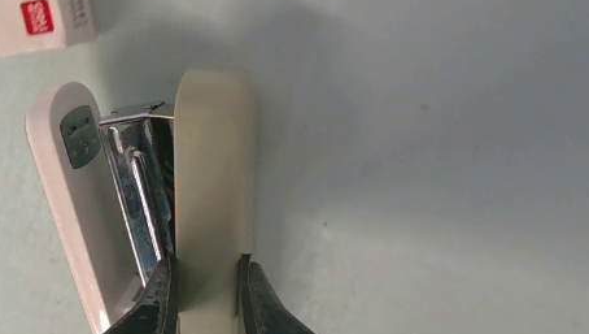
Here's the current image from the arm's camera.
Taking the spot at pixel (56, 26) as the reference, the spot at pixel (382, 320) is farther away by 0.027 m.
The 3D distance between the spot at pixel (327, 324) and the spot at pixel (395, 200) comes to 0.046 m.
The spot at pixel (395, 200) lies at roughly 0.153 m from the camera.
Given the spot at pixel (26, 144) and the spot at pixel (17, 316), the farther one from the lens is the spot at pixel (17, 316).
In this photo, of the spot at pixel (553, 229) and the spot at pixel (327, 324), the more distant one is the spot at pixel (327, 324).
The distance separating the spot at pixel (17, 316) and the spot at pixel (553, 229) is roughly 0.191 m.
